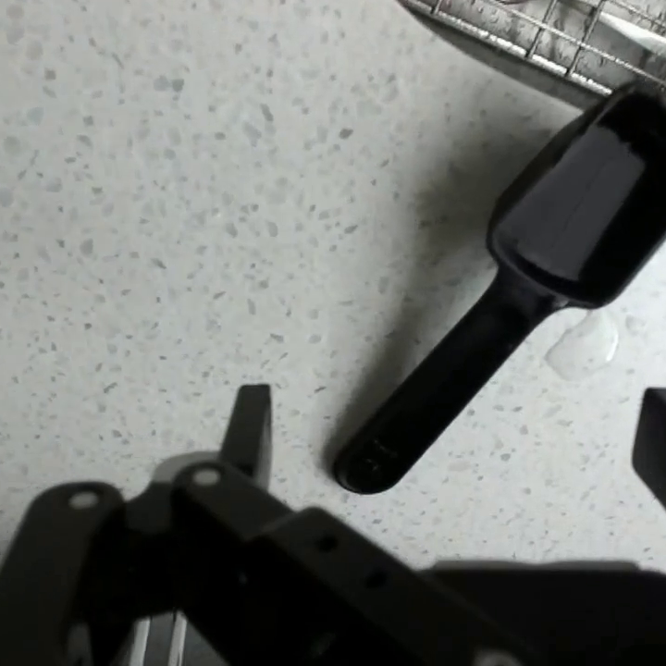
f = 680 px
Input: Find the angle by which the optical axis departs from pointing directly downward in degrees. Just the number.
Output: 27
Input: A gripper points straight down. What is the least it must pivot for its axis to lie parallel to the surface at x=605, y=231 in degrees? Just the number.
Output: 86
